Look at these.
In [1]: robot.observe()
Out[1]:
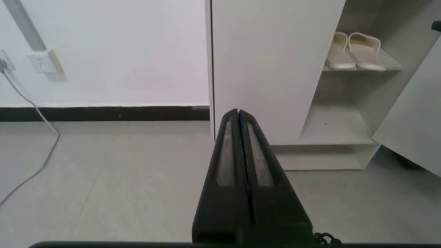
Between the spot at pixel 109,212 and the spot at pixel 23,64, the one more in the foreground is the spot at pixel 109,212.
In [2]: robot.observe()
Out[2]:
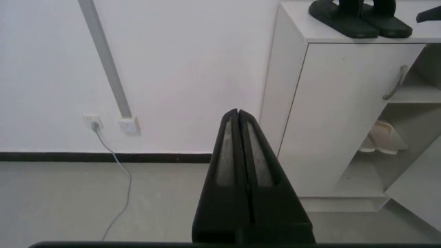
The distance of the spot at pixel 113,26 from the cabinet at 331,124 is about 60 centimetres.
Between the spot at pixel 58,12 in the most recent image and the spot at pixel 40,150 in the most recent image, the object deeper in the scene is the spot at pixel 40,150 in the most recent image.
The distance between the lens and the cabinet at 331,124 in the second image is 51 centimetres.
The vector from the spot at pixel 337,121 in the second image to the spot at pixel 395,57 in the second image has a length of 16 centimetres.
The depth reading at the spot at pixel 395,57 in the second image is 40 centimetres.
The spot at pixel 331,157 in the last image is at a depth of 60 centimetres.
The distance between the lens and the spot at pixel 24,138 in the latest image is 88 centimetres.
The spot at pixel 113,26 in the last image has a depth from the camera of 60 centimetres.
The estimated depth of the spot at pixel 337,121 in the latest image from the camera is 51 centimetres.
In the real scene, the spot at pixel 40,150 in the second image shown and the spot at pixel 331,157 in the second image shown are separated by 108 centimetres, point to point.
